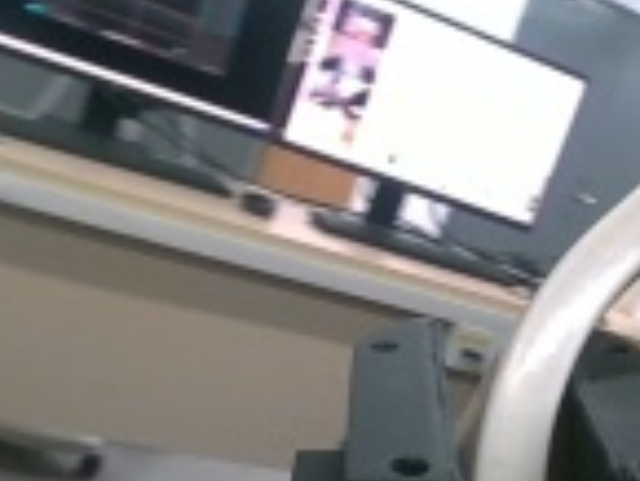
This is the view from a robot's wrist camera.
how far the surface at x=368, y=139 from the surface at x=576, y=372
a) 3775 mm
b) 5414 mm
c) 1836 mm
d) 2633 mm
c
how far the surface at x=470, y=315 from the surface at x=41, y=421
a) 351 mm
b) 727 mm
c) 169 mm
b
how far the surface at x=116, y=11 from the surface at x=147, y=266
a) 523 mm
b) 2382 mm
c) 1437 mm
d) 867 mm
a
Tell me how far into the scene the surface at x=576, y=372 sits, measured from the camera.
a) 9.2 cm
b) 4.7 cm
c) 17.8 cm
a
